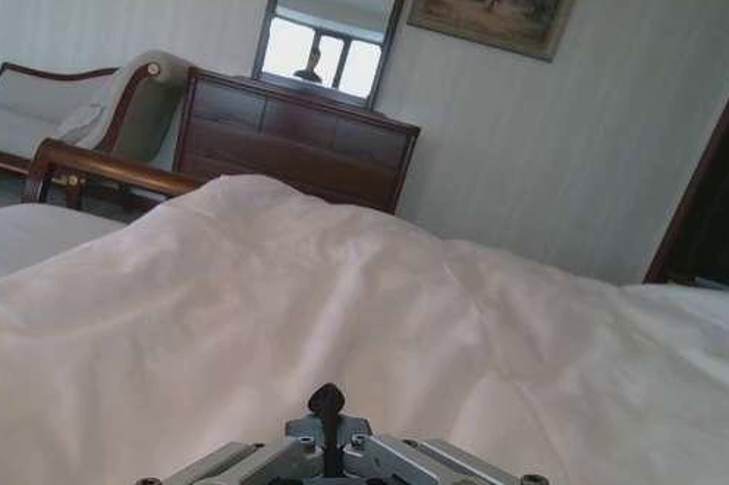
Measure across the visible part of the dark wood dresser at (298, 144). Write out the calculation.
True size ≈ 114.0 cm
Endpoints: (182, 121), (406, 166)
Size in the image = √((406 - 182)² + (166 - 121)²) = 228 px
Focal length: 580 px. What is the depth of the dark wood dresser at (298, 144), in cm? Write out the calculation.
Depth = focal length × true size / size in the image = 580 × 114.0 / 228 = 290.0 cm
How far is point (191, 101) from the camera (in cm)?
285.9
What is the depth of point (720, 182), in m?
3.04
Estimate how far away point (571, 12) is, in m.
3.01
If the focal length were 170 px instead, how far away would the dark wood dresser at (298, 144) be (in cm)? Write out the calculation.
Depth = focal length × true size / size in the image = 170 × 114.0 / 228 = 85.0 cm
